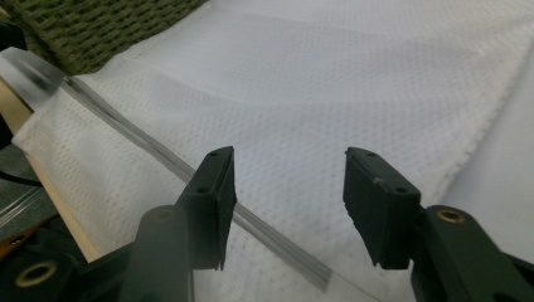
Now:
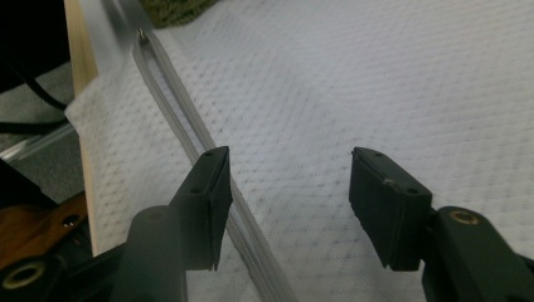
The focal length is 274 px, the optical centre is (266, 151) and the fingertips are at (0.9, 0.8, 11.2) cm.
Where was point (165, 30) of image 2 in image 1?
[83, 75]
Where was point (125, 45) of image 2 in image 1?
[51, 93]
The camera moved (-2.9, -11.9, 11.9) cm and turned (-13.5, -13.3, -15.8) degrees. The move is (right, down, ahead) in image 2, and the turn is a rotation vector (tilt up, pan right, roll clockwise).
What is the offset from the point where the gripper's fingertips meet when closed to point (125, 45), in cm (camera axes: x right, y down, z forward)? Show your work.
In image 1: (51, 93)
Lens distortion: small
With the camera's turn undone = (51, 93) rotated by (13.5, 13.3, 15.8) degrees = (154, -13)
Parallax in y = -13 - 45 = -58 px
Pixels from centre = -13 - 151 = -164 px
Depth = (focal length · move down - pixels from centre · move ahead) / parallax = (274 · (-11.9) - (-164) · 11.9) / (-58) = (-3260.6 - (-1951.6)) / (-58) = -1309 / (-58) = 22.6 cm
Right of the camera = (x - centre x) · depth / focal length = (125 - 266) · 22.6 / 274 = -11.6 cm
Down from the camera = (y - centre y) · depth / focal length = (45 - 151) · 22.6 / 274 = -8.7 cm
From the fingertips = (right, down, depth) - fingertips = (-11.6, -8.7, 22.6) - (0.9, 0.8, 11.2) = (-12.5, -9.5, 11.4) cm
Would closing now pinch that exact spot? no
